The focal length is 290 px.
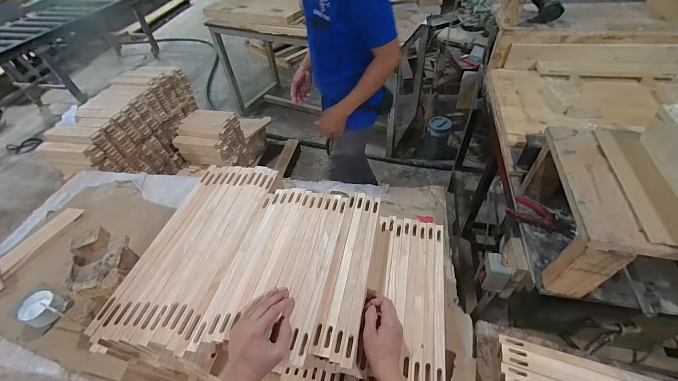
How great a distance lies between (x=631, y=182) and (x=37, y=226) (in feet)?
5.836

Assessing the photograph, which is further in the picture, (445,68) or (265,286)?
(445,68)

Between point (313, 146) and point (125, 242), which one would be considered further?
point (313, 146)

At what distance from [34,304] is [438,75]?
2294mm

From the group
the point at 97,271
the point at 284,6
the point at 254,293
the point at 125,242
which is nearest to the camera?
the point at 254,293

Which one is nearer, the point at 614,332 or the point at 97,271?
the point at 97,271

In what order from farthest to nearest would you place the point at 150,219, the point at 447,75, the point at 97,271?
the point at 447,75
the point at 150,219
the point at 97,271

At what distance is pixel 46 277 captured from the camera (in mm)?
932

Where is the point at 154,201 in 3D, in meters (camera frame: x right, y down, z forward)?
(-0.718, 0.042, 1.126)

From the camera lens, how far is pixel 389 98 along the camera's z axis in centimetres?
135.0

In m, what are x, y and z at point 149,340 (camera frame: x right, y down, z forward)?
(-0.343, 0.273, 0.527)

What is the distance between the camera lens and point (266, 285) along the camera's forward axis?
57.8 centimetres

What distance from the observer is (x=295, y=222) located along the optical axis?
68.1cm

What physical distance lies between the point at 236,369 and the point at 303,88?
123.2 cm

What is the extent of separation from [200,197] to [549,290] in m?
0.874

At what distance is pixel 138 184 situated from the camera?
1178 mm

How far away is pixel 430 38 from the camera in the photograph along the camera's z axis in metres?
2.124

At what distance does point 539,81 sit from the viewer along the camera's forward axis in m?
1.175

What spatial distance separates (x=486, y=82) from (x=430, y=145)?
0.938 meters

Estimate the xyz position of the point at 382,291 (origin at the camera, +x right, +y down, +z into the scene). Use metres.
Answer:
(0.094, 0.220, 0.628)

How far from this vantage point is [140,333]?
539mm

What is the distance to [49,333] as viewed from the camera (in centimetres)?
79.9

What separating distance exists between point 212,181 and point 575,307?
4.266 ft
